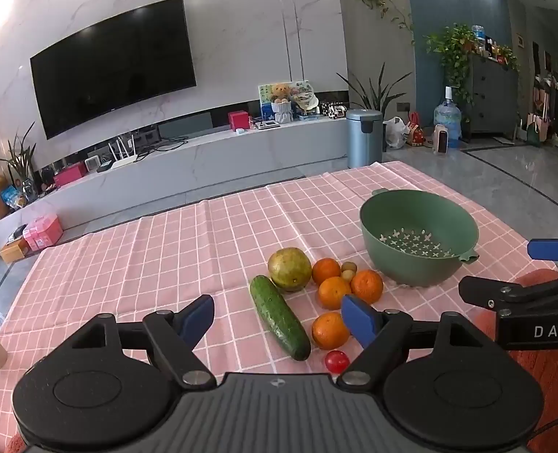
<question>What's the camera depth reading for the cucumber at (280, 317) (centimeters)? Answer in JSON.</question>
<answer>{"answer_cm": 31.9}</answer>
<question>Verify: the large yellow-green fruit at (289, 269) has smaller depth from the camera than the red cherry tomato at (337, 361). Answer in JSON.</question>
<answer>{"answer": false}</answer>
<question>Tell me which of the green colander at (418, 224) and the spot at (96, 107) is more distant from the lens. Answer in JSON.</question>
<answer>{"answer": "spot at (96, 107)"}</answer>
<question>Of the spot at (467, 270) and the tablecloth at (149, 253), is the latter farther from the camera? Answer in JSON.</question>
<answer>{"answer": true}</answer>
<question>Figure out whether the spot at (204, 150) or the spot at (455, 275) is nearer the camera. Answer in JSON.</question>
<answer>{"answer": "spot at (455, 275)"}</answer>
